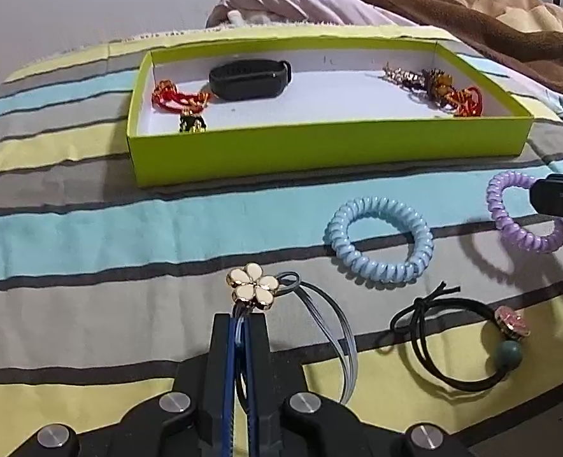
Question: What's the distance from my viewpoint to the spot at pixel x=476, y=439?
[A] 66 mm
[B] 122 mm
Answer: [B] 122 mm

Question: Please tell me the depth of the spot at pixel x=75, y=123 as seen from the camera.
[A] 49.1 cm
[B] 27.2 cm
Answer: [B] 27.2 cm

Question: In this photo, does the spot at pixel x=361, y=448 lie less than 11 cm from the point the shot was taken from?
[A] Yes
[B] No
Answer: [A] Yes

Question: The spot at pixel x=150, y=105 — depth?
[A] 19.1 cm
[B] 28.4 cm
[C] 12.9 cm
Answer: [B] 28.4 cm

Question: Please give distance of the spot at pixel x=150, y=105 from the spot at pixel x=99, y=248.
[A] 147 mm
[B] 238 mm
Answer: [A] 147 mm

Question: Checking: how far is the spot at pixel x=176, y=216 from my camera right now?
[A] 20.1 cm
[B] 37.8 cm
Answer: [A] 20.1 cm

